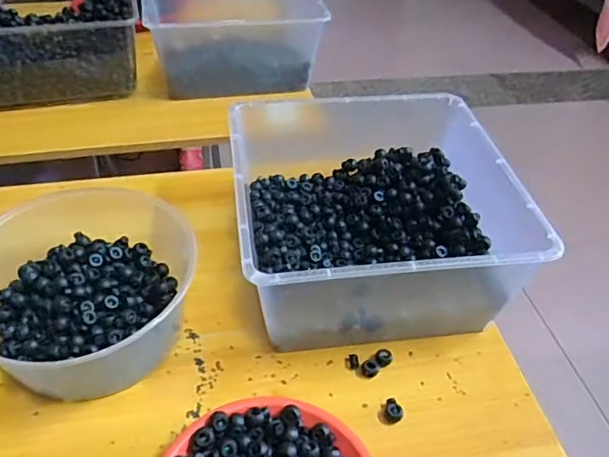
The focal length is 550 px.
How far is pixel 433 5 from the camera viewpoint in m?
2.169

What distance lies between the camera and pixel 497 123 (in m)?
1.898

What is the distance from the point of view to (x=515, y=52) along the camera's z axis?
1.902 metres

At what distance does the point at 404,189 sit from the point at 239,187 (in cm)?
22.8

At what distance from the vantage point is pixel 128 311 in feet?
1.865

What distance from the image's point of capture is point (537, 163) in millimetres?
1903

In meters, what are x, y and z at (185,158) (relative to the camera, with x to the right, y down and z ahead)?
(-0.314, -0.186, 1.453)

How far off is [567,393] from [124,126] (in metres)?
0.971

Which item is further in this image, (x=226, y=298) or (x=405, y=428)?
(x=226, y=298)

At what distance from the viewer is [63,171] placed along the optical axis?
42.43 inches

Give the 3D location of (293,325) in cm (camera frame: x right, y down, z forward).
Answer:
(-1.1, 9.8, 55.7)

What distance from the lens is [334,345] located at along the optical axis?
0.587 meters

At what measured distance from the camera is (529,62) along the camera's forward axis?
187.0 centimetres

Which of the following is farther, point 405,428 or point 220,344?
point 220,344

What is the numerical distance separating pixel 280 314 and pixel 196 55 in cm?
52.4

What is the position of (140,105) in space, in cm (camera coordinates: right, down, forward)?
(-28.3, -21.2, 94.9)

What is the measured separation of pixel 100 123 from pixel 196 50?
0.690ft

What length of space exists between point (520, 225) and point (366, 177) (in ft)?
0.699

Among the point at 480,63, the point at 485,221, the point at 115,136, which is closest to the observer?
the point at 485,221

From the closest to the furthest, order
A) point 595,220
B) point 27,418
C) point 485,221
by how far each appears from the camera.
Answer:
point 27,418 < point 485,221 < point 595,220

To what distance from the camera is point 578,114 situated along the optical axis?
1718mm

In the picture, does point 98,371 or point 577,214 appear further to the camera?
point 577,214

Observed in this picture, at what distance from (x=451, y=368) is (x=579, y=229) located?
1.510 m
